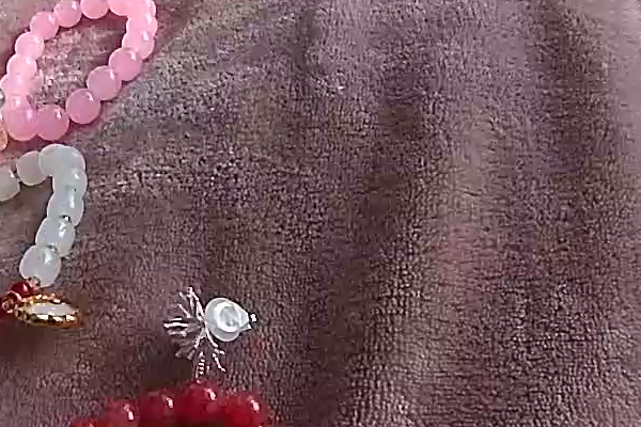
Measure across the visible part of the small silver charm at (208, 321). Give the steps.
True size ≈ 1.7 cm
Endpoints: (182, 358), (225, 298)
Apparent size = √((225 - 182)² + (358 - 298)²) = 74 px
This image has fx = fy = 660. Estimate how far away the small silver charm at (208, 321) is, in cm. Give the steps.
Distance from the camera = focal length × true size / apparent size = 660 × 1.7 / 74 = 15.2 cm
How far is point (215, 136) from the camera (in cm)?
17.9
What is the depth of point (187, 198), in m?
0.170
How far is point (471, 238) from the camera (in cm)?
14.7
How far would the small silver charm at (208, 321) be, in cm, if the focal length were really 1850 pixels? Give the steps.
Distance from the camera = focal length × true size / apparent size = 1850 × 1.7 / 74 = 42.5 cm
